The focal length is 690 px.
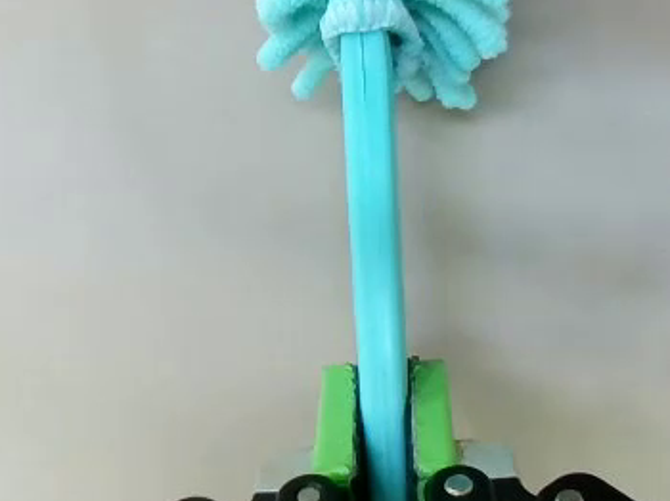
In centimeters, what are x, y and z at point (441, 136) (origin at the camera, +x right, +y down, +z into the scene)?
(3.4, -3.6, 21.9)

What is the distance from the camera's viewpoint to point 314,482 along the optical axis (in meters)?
0.11

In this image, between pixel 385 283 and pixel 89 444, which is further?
pixel 89 444

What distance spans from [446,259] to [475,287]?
1.3 centimetres

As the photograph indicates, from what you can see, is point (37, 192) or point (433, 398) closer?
point (433, 398)

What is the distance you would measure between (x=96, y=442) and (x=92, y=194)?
0.325ft

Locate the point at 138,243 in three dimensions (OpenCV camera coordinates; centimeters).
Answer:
(-7.4, -0.2, 25.4)

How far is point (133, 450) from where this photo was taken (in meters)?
0.25

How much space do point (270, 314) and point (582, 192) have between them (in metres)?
0.11

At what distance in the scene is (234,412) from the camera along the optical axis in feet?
0.79

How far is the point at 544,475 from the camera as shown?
0.678 ft

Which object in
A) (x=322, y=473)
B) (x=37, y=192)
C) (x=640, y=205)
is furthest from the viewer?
(x=37, y=192)

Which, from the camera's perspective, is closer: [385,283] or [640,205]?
[385,283]

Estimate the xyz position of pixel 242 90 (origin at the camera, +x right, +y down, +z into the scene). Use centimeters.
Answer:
(-3.3, -5.7, 24.1)

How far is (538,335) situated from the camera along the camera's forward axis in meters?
0.21

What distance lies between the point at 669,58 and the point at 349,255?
12.2cm

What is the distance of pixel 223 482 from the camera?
0.794 feet

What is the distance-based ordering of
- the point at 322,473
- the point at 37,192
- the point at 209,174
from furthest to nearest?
the point at 37,192 → the point at 209,174 → the point at 322,473

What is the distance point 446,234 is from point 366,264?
3.48 inches

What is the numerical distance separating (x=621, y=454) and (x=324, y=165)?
0.14 m

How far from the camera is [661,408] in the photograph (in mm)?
196

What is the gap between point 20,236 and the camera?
27.4 cm

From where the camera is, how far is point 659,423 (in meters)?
0.20
